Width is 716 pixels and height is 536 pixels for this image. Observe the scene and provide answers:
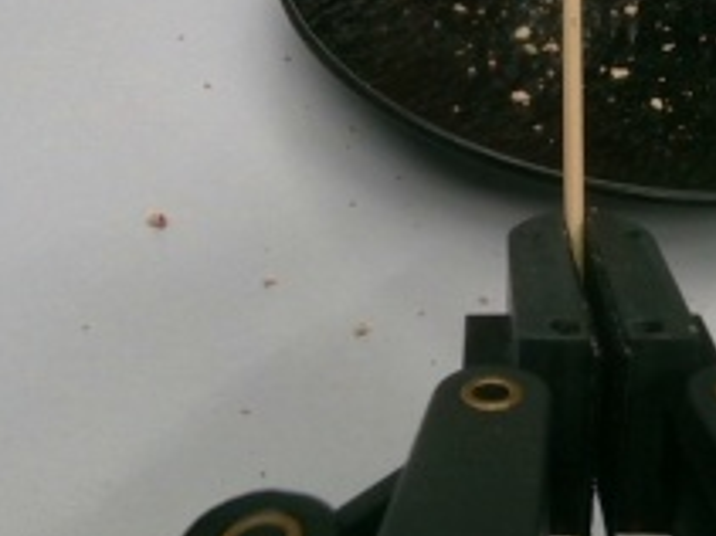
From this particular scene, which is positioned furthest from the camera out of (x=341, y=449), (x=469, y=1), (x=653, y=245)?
(x=469, y=1)

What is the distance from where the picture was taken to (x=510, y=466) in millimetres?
61

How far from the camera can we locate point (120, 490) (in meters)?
0.14

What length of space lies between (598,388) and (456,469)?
0.083 ft

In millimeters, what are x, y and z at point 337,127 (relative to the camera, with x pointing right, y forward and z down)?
(-4, 195, -37)

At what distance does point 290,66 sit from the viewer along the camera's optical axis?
0.21 m

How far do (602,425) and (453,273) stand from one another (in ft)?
0.28

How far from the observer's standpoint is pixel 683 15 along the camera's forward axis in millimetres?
202

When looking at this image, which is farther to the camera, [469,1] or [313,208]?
[469,1]

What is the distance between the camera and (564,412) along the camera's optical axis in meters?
0.08

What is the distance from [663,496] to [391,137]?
0.13 metres

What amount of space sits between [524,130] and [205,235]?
0.252 ft

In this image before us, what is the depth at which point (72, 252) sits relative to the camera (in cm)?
17.7

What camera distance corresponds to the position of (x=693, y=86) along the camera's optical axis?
7.13 inches

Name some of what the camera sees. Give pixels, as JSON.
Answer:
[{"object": "skewer", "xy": [575, 32]}]

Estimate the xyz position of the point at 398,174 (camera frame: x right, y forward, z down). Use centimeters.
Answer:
(1.1, 18.4, -2.3)

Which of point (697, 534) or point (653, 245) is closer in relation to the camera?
point (697, 534)

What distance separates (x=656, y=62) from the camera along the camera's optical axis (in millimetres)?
188
